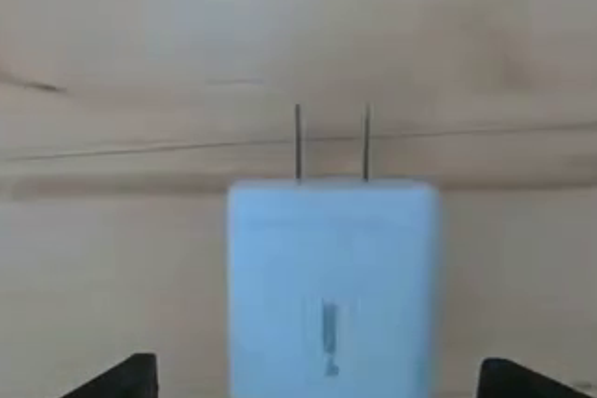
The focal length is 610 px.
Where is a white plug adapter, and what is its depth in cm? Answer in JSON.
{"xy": [333, 300], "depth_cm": 11.3}
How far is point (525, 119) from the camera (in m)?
0.129
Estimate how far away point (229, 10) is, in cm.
13.0
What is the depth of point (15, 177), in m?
0.144
